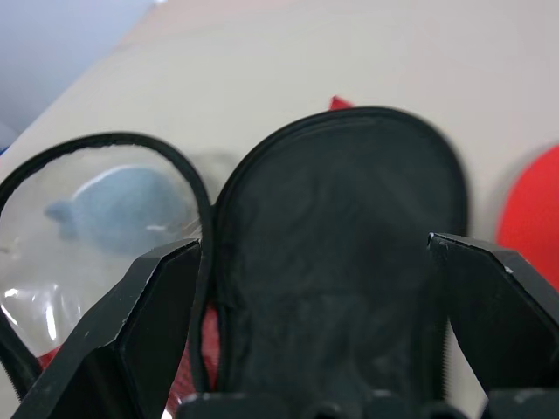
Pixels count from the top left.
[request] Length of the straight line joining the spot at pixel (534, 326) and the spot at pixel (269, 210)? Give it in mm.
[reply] approximately 188 mm
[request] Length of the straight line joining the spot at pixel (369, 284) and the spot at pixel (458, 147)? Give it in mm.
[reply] approximately 113 mm
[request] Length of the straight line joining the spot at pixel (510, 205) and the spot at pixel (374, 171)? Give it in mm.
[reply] approximately 79 mm
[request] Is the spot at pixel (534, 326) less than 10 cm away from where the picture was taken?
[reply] yes
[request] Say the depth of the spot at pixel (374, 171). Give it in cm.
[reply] approximately 22.7 cm
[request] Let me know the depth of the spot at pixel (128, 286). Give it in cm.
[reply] approximately 6.8 cm
